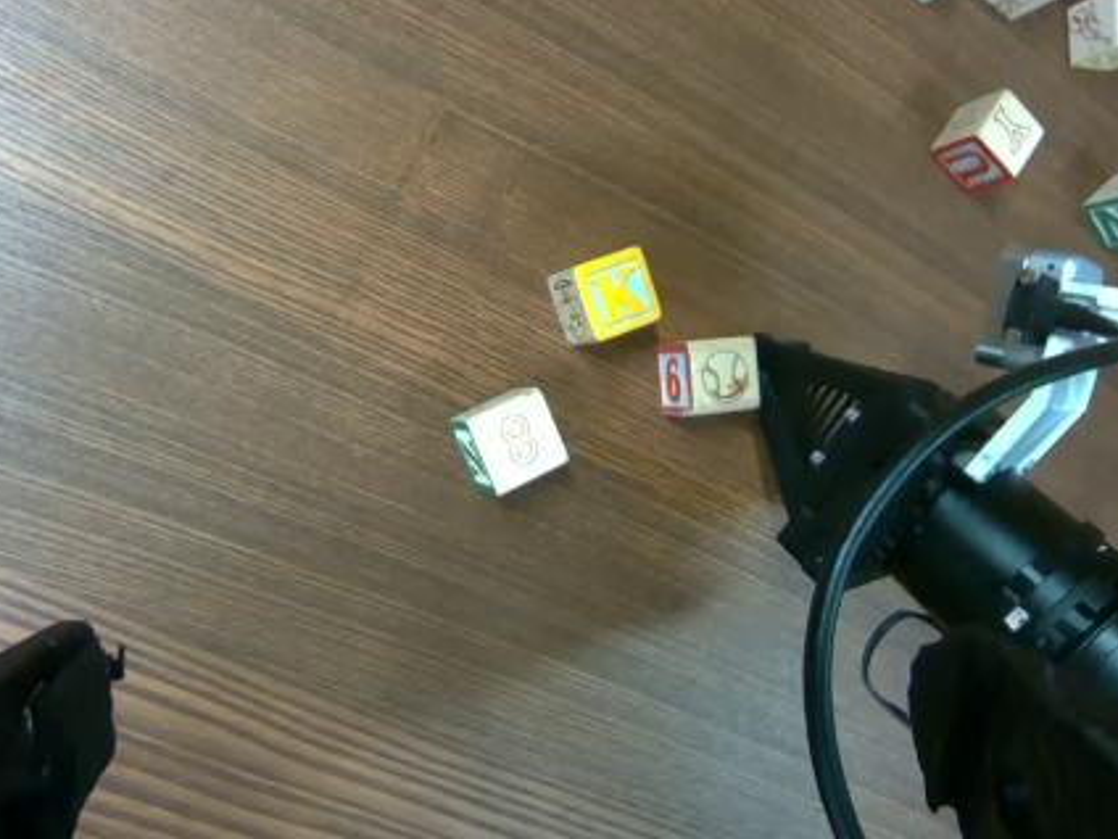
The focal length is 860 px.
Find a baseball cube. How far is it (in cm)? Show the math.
Pixel: (987, 141)
Edge pixels: (959, 111), (1018, 171)
Apparent size = √((1018 - 959)² + (171 - 111)²) = 84 px
Real size ≈ 3.9 cm
Depth = focal length × real size / apparent size = 860 × 3.9 / 84 = 39.9 cm
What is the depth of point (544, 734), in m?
0.339
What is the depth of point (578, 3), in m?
0.354
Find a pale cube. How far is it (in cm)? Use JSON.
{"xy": [1116, 22], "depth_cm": 41.2}
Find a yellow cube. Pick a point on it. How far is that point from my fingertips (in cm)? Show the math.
Where the fingertips would meet: pixel (520, 669), depth ≈ 9.5 cm
Yellow cube: pixel (607, 302), depth ≈ 32.1 cm
Ahead = object depth - fingertip depth = 32.1 - 9.5 = 22.6 cm
Right of the fingertips ≈ 3.1 cm
Down from the fingertips ≈ -5.8 cm
Total distance = √(ahead² + right² + down²) = √(22.6² + 3.1² + (-5.8)²) = 23.5 cm
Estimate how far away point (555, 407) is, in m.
0.345
